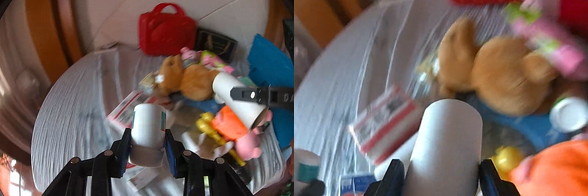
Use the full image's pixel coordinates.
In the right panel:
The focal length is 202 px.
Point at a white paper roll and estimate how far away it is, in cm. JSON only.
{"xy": [442, 176], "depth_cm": 10.0}
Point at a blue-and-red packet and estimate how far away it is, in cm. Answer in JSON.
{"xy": [356, 187], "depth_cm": 28.0}
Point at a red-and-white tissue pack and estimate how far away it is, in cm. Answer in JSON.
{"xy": [384, 124], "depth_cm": 29.7}
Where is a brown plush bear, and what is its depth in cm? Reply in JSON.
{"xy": [498, 72], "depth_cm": 23.7}
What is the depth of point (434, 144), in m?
0.115
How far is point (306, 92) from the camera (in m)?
0.517
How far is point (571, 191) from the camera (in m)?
0.159
